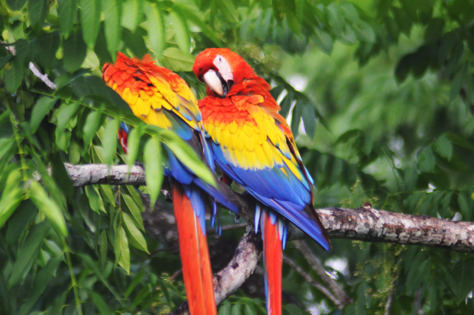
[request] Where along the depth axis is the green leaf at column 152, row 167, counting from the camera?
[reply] 34.4 inches
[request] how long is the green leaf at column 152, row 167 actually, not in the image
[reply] 3.7 inches
